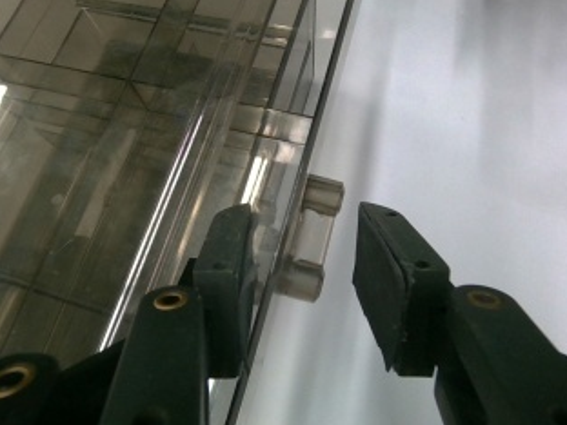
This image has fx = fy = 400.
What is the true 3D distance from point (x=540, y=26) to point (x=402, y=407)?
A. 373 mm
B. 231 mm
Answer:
B
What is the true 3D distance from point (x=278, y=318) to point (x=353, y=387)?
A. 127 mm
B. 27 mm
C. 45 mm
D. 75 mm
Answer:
C
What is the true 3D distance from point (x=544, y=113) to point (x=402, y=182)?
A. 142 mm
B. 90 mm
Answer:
B
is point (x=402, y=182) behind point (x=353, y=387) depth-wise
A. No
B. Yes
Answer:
B
